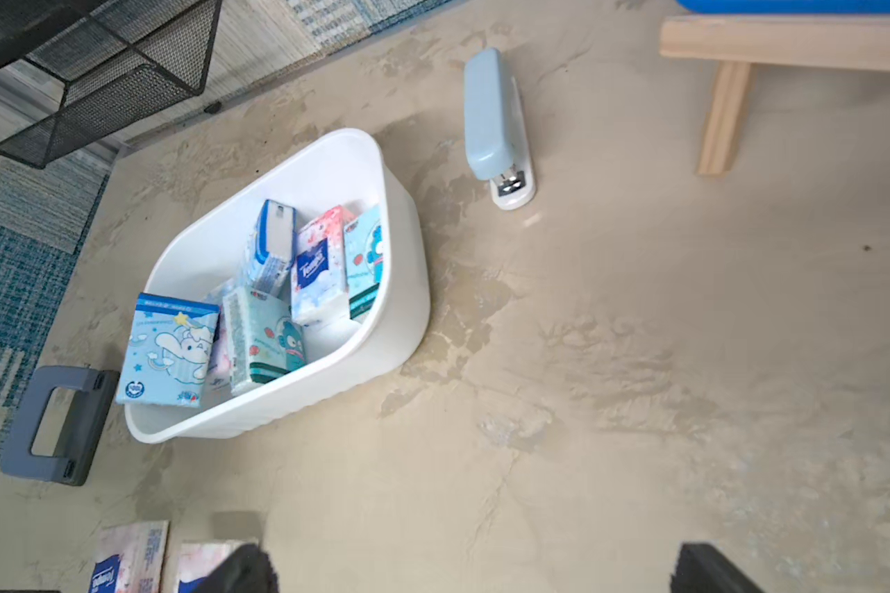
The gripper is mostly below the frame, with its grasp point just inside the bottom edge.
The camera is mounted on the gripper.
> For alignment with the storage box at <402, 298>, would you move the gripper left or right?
left
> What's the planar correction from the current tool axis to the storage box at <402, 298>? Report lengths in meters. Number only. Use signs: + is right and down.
(-0.04, 0.03)
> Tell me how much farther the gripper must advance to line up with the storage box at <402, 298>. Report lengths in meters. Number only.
0.19
